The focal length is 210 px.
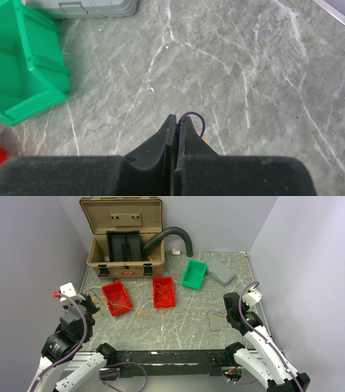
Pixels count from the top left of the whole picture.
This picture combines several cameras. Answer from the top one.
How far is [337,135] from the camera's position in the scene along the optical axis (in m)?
0.26

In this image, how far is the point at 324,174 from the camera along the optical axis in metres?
0.26

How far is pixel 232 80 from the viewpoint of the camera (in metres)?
0.30

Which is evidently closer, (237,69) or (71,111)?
(237,69)

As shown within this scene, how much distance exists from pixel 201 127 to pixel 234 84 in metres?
0.08

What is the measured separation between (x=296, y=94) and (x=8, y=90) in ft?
1.54

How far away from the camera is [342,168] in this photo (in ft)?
0.82

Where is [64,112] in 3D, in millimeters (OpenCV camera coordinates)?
(-186, 25, 384)

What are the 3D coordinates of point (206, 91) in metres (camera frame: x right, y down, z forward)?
(0.051, -0.010, 0.314)

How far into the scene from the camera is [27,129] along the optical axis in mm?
403

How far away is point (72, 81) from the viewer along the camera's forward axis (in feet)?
1.28

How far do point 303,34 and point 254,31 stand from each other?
6.6 centimetres

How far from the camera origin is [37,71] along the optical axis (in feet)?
1.04

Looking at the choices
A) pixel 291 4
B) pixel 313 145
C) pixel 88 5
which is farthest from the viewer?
pixel 88 5

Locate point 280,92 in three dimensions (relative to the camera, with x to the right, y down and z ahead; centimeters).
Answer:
(15.0, -0.7, 28.3)

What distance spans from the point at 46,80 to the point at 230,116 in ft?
0.90

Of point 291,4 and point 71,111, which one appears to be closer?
point 291,4

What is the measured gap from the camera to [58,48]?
0.40m

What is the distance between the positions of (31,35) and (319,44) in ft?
1.39

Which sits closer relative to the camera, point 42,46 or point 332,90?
point 332,90

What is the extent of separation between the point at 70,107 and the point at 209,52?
0.26 m

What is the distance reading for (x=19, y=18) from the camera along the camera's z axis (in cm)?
33.5

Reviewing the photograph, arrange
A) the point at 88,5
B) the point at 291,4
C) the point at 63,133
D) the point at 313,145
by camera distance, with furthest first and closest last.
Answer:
the point at 63,133 > the point at 88,5 > the point at 291,4 > the point at 313,145
